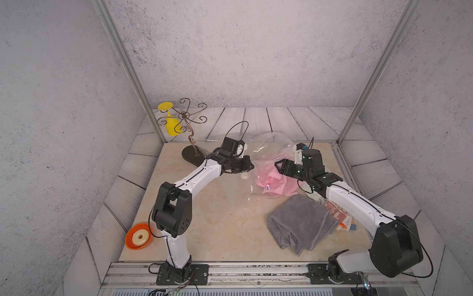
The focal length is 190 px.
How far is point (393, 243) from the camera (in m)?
0.41
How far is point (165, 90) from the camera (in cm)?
99.6
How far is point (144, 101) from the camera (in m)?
1.01
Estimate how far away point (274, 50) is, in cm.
85.4
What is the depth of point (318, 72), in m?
0.93
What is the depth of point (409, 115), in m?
0.76
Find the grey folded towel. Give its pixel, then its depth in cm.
(299, 224), 83.4 cm
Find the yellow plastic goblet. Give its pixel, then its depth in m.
(172, 124), 0.981 m
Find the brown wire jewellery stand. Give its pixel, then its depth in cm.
(184, 115), 92.0 cm
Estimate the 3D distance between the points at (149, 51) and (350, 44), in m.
0.91
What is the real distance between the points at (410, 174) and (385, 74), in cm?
47.7
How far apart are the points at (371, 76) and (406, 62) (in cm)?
16.1
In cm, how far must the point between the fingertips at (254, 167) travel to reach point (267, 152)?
14.5
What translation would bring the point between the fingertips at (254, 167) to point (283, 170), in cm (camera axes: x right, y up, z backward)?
11.4, -0.7, 11.9
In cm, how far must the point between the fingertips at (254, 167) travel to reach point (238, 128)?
23.3
